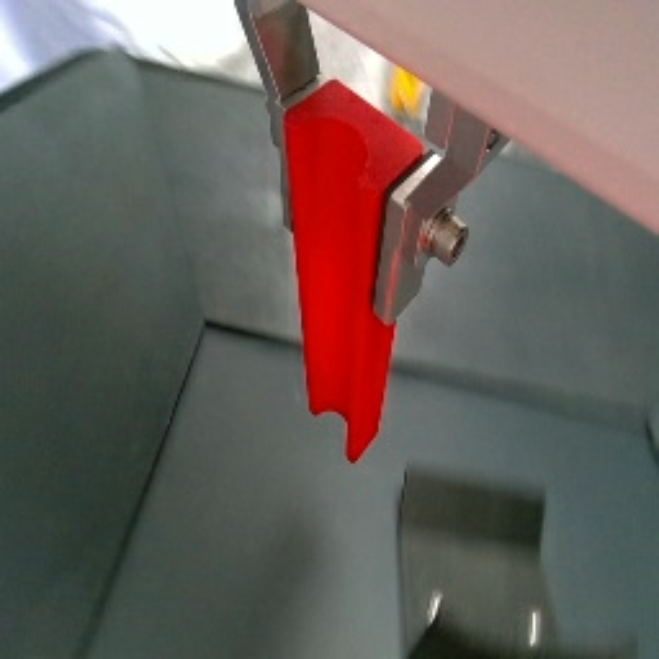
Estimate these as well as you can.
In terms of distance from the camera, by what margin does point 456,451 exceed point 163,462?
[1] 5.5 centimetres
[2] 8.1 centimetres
[1] 5.5 centimetres
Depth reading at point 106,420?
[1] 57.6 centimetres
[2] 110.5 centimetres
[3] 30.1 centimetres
[3] 30.1 centimetres
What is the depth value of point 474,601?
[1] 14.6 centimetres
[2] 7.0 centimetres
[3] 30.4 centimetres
[3] 30.4 centimetres
